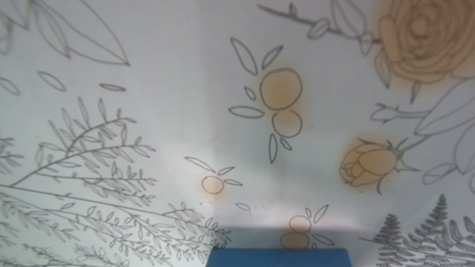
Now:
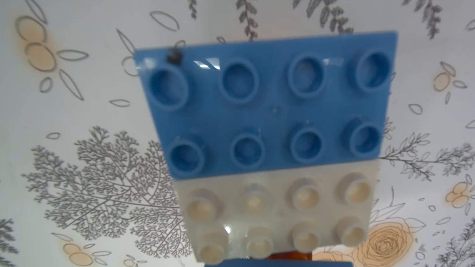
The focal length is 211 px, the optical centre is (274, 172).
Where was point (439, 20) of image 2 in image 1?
out of view
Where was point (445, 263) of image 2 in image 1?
out of view
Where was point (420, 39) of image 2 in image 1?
out of view
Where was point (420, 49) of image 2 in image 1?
out of view
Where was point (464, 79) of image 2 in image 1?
out of view
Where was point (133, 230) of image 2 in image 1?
out of view
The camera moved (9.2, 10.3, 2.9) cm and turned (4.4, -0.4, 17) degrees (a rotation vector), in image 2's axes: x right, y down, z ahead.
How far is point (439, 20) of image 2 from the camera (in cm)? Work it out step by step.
In image 1: out of view, so can't triangulate
Depth by eye ~ 8.4 cm
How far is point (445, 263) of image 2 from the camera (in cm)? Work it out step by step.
In image 1: out of view, so can't triangulate
Depth by eye ~ 14.8 cm
